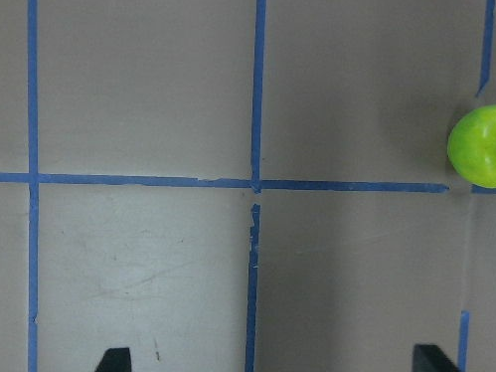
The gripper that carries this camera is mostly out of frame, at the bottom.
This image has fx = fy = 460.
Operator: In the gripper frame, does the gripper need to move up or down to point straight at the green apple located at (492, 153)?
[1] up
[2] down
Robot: [1]
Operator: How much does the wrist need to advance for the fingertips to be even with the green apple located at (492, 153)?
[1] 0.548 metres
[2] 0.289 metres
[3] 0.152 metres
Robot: [2]
